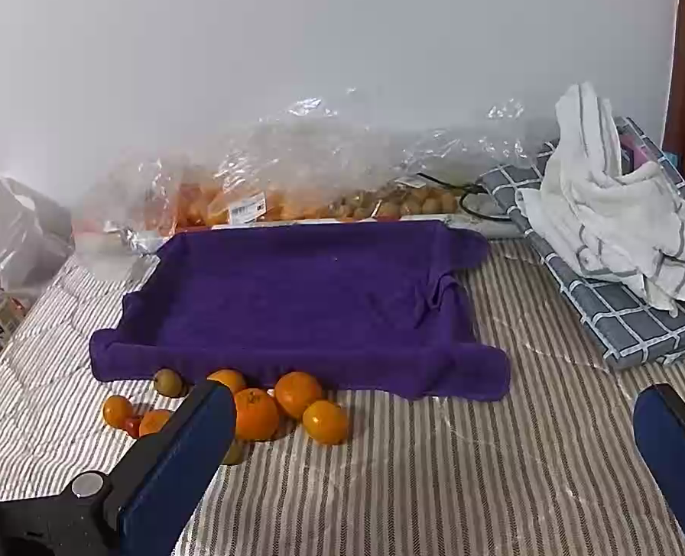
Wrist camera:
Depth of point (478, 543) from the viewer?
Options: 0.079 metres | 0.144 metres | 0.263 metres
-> 0.263 metres
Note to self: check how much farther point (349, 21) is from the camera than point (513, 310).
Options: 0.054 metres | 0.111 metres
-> 0.111 metres
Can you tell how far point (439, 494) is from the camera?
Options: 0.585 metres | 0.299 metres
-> 0.299 metres
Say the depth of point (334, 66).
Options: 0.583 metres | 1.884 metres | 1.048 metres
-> 0.583 metres
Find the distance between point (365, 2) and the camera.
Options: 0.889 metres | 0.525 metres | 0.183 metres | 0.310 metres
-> 0.525 metres
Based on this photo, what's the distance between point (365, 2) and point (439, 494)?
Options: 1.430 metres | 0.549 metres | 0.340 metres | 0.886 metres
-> 0.549 metres
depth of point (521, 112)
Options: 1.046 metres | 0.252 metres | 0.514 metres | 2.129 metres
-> 0.514 metres
